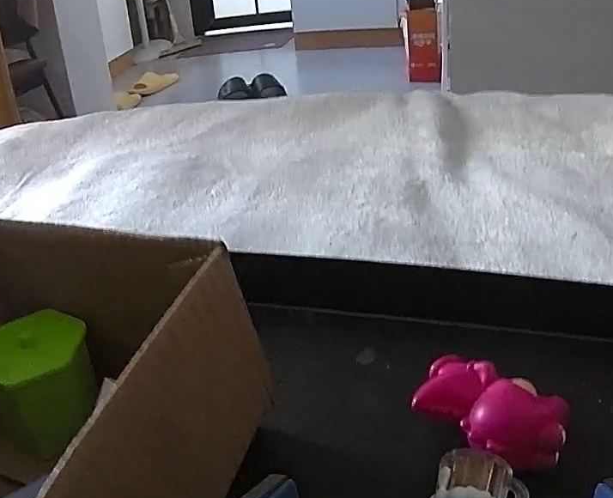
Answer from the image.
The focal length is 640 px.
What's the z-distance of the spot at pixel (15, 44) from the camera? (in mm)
Somewhere near 1568 mm.
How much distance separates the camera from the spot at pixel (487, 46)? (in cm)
146.3 cm or so.
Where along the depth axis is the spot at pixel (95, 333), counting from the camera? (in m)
0.283 m from the camera.
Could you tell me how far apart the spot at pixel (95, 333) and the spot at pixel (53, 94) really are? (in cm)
That's roughly 170.3 cm.
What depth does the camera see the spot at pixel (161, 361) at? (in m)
Somewhere near 0.195 m.
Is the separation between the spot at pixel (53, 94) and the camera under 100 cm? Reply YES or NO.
NO
